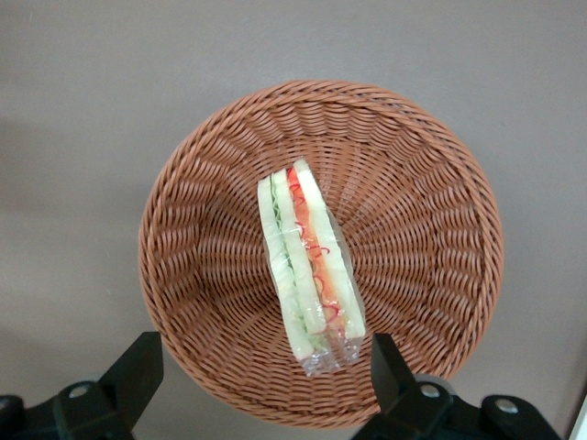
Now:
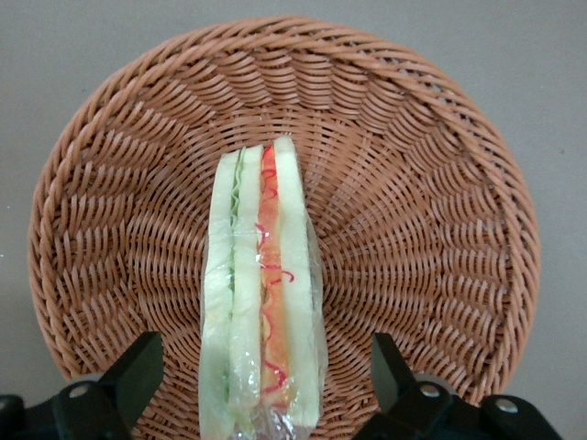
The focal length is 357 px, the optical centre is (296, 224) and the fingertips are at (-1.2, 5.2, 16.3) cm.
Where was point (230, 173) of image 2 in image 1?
[268, 193]
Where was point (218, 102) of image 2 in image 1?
[247, 146]
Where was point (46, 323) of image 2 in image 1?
[159, 326]
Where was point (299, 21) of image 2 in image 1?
[296, 83]
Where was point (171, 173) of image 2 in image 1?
[222, 203]
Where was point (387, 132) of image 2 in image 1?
[370, 140]
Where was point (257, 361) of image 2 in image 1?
[319, 304]
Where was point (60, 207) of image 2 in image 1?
[157, 242]
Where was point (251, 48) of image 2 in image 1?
[267, 107]
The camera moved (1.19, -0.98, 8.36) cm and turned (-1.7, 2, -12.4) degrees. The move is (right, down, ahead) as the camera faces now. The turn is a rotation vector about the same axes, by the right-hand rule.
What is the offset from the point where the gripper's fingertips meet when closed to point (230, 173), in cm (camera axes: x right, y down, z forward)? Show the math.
In image 1: (268, 193)
Lens distortion: small
Corrected for the turn = (268, 193) rotated by (1.7, -2, 12.4) degrees = (264, 176)
Disparity in x = 264 − 230 = 34 px
Pixels from centre = 264 − 296 = -32 px
Depth = (focal length × move right − pixels from centre × move ahead) / disparity = (357 × 1.19 − (-32) × 8.36) / 34 = (424.83 − (-267.52)) / 34 = 692.35 / 34 = 20.4 cm
Right of the camera = (x − centre x) × depth / focal length = (230 − 296) × 20.4 / 357 = -3.8 cm
Down from the camera = (y − centre y) × depth / focal length = (173 − 224) × 20.4 / 357 = -2.9 cm
Offset = (right, down, depth) − fingertips = (-3.8, -2.9, 20.4) − (-1.2, 5.2, 16.3) = (-2.6, -8.1, 4.1) cm
Between the fingers? no
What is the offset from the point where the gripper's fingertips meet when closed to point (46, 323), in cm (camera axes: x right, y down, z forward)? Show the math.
In image 1: (159, 326)
Lens distortion: small
Corrected for the turn = (159, 326) rotated by (1.7, -2, 12.4) degrees = (128, 283)
Disparity in x = 128 − 46 = 82 px
Pixels from centre = 128 − 296 = -168 px
Depth = (focal length × move right − pixels from centre × move ahead) / disparity = (357 × 1.19 − (-168) × 8.36) / 82 = (424.83 − (-1404.48)) / 82 = 1829.31 / 82 = 22.3 cm
Right of the camera ≈ -15.8 cm
Down from the camera ≈ 6.2 cm
Offset = (right, down, depth) − fingertips = (-15.8, 6.2, 22.3) − (-1.2, 5.2, 16.3) = (-14.6, 1.0, 6.0) cm
Between the fingers? no
